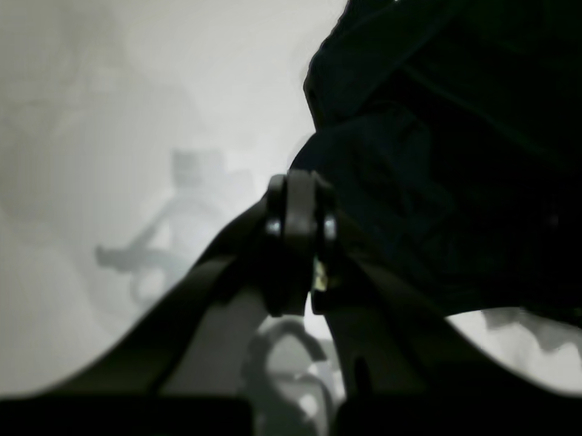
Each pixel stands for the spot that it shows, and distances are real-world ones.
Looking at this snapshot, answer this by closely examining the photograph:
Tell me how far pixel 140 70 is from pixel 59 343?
23.7 centimetres

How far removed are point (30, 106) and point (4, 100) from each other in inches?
0.96

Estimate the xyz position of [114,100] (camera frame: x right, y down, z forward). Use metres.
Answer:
(-0.151, -0.101, 0.284)

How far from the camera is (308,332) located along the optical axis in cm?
26.2

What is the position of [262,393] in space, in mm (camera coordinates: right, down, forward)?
(-22, 138, 257)

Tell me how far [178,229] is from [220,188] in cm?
4.9

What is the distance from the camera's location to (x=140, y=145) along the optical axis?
0.917ft

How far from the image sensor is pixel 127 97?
0.284 m

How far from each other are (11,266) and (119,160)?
124mm

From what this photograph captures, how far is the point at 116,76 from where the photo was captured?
0.287 metres

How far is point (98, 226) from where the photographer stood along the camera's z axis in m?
0.273

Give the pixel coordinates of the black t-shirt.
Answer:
(474,151)

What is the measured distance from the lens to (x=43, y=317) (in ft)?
0.871

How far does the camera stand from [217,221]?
10.74 inches

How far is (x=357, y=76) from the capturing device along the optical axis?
0.264m
